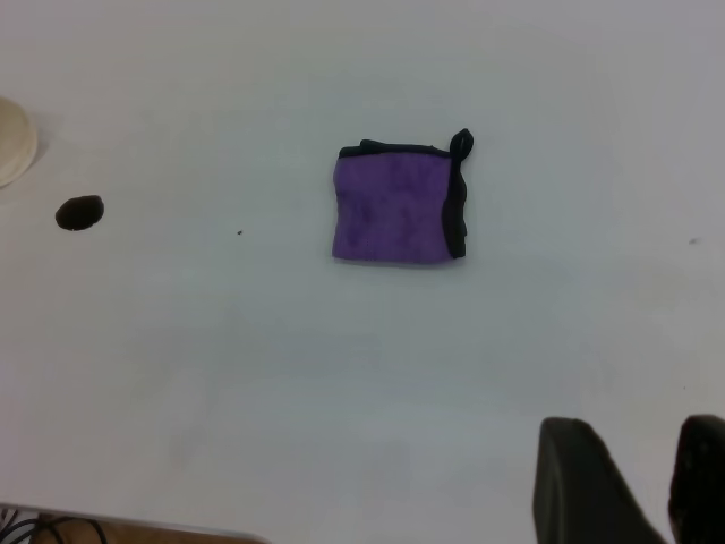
(1) Estimate the camera's range to the rag at <400, 205>. (in inches) Digits only.
Solution: 22.9
(2) Which one is less deep in the scene, the stain at <78, 212> or pixel <578, 500>?
Solution: pixel <578, 500>
(3) Would you say pixel <44, 255> or pixel <192, 84> is farther from the camera?
Solution: pixel <192, 84>
(4) Estimate the distance that separates the stain at <78, 212> and the rag at <400, 205>. (in inches) Digits only.
Solution: 11.4
(5) What's the depth of pixel <259, 313> in this frame (inches)? Digits only.
Solution: 21.7
(6) I'm wondering how far pixel <173, 162> is from pixel <423, 104>. (in inches) Digits only.
Solution: 9.5
